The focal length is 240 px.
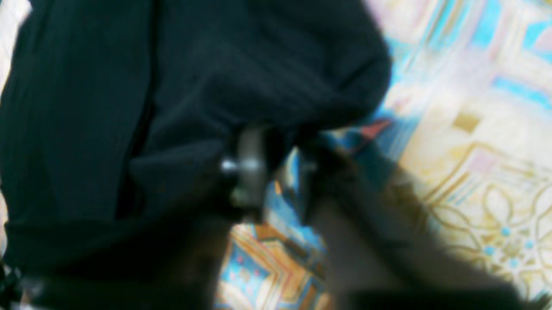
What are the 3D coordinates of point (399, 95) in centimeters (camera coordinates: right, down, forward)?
(4.9, -2.4, 9.3)

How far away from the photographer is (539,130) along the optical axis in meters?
0.074

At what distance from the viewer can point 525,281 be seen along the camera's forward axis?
0.257 ft

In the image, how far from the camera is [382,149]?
0.320 ft

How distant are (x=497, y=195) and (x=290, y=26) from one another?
105mm

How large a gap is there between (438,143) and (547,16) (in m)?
0.048

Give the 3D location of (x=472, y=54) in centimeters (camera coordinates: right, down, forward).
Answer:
(6.8, -3.5, 8.1)

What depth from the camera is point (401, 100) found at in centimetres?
9.3

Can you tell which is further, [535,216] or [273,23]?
[273,23]

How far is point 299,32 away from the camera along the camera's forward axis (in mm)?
107

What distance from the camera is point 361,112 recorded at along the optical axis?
0.096 metres

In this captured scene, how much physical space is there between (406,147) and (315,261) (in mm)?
70

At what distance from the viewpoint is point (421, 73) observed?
0.291 feet

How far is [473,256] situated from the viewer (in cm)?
8.5

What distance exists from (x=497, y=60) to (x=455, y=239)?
0.211ft

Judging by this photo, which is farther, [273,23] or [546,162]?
[273,23]
